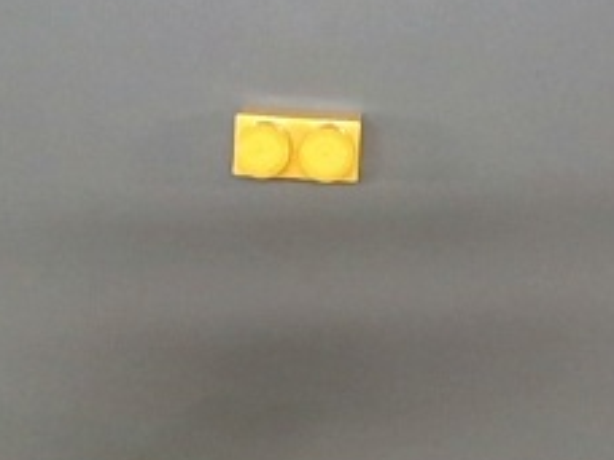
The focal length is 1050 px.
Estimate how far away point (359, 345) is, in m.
0.57
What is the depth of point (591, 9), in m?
0.55
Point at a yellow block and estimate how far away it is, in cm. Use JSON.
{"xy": [276, 146], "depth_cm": 51.6}
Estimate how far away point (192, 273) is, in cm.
56.6
